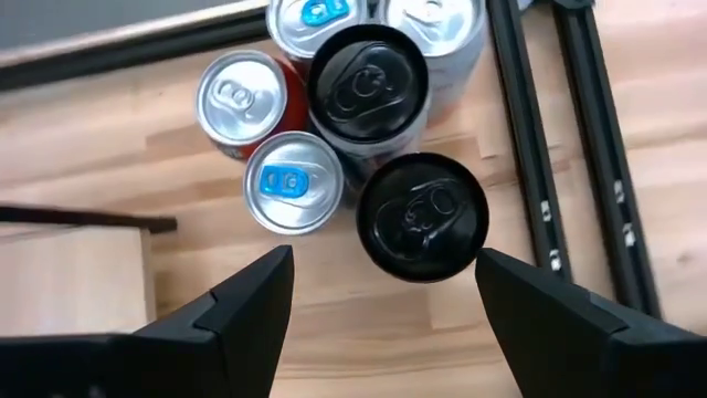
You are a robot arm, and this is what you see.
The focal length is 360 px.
Prompt: Would you mind estimating how wide the black-topped can seen at (x=423, y=205) is? Roughly is fine.
Response: approx. 0.06 m

Prompt: How much distance separates the camera from the black-topped can seen at (x=423, y=205)? Roughly is fine.
Response: approx. 0.15 m

Prompt: distance from camera to the tall can seen at (x=443, y=23)? Roughly is fine.
Response: approx. 0.19 m

